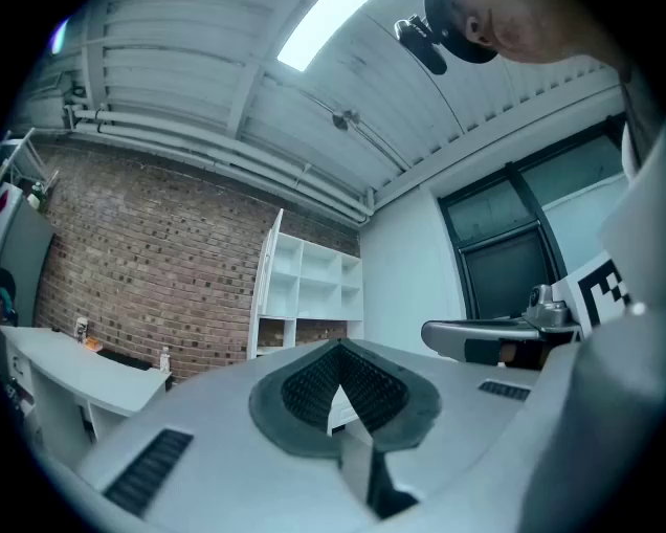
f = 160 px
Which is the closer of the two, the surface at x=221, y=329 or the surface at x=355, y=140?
The surface at x=221, y=329.
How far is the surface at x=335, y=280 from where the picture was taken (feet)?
4.8 ft.
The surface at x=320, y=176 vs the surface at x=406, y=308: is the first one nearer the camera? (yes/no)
No.
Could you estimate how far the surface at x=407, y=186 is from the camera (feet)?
5.3 ft.
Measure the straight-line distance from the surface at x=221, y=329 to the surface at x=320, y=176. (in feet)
6.2 ft.
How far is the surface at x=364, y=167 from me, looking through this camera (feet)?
5.3 ft.
